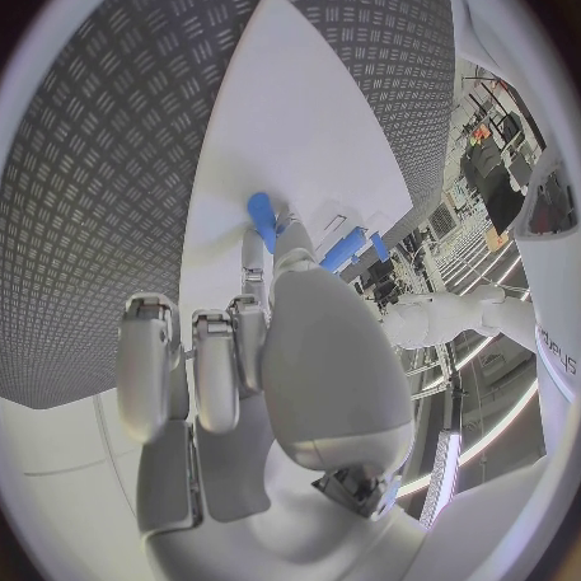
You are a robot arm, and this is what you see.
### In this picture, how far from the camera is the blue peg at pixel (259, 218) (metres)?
Close to 0.104 metres.

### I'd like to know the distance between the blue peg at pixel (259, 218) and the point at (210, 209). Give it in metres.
My estimate is 0.031 metres.

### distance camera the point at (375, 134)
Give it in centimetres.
Looks like 9.8 centimetres.

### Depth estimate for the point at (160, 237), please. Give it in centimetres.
Roughly 8.6 centimetres from the viewpoint.

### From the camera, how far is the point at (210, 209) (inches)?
The camera is 3.5 inches from the point at (210, 209).

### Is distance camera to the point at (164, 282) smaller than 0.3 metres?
Yes

